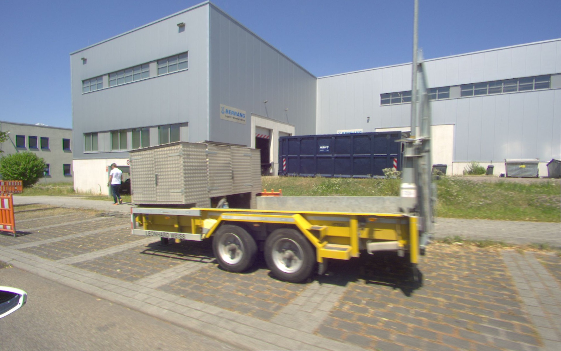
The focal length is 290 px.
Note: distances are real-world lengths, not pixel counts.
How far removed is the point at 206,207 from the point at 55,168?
4524 cm

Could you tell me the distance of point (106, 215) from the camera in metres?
10.9

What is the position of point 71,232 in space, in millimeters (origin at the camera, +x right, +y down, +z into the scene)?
(-5825, 1388, 7995)

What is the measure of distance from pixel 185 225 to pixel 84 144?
28.4 m

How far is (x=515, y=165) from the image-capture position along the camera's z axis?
22554 mm

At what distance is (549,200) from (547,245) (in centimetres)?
454

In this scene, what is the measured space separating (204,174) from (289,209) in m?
2.14

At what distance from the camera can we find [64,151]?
40.5 m

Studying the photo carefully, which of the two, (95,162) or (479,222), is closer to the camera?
(479,222)

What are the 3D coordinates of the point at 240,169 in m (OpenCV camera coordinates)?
(-0.88, -0.25, 6.30)

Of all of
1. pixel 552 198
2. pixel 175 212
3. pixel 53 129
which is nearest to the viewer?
pixel 175 212

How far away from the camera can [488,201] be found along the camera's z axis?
8849mm

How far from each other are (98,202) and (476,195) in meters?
16.9

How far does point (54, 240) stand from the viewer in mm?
7141

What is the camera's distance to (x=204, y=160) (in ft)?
17.4

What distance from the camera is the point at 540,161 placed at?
2164 cm

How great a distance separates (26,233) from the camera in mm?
8176

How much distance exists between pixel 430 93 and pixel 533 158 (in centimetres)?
2706

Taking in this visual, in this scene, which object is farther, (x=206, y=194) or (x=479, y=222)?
(x=479, y=222)

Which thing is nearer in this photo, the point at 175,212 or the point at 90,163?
the point at 175,212

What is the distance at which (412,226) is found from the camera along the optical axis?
3209 mm

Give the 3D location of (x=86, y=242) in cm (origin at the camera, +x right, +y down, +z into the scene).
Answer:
(-465, 140, 686)

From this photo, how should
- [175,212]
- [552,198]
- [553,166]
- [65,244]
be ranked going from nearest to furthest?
[175,212], [65,244], [552,198], [553,166]
